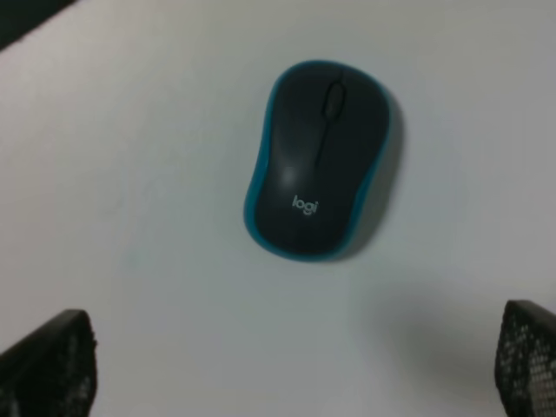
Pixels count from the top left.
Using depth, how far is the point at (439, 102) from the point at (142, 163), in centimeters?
roughly 15 cm
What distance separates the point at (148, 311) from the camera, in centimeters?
roughly 28 cm
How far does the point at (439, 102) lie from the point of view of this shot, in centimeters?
roughly 26 cm
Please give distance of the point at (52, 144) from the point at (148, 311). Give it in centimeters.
roughly 10 cm
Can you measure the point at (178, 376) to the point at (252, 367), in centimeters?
roughly 4 cm
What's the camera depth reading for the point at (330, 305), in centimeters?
roughly 28 cm
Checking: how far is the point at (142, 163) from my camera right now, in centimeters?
roughly 27 cm
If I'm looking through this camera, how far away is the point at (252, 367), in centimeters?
roughly 28 cm
